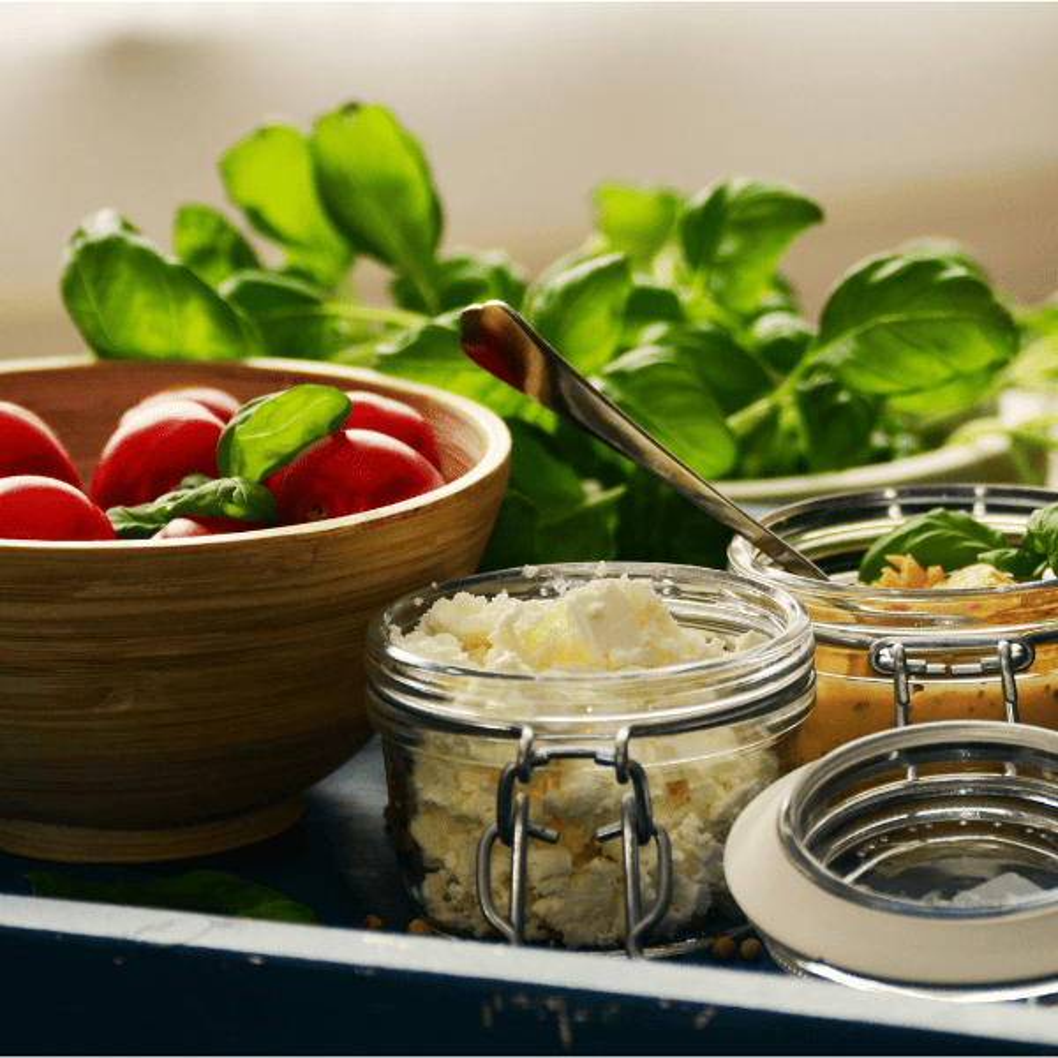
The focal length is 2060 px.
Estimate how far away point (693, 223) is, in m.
0.753
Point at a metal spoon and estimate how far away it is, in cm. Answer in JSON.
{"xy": [605, 418], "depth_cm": 52.0}
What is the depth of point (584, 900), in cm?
45.8
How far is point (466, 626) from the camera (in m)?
0.490
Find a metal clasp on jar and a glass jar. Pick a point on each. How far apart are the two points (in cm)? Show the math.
Metal clasp on jar: at (528, 829), depth ~ 44.8 cm
Glass jar: at (586, 764), depth ~ 45.7 cm
Difference in the image plane ~ 1.8 cm
Depth difference = 45.7 - 44.8 = 0.9 cm
Straight-line distance = sqrt(difference in the image plane**2 + depth difference**2) = sqrt(1.8**2 + 0.9**2) = 2.0 cm
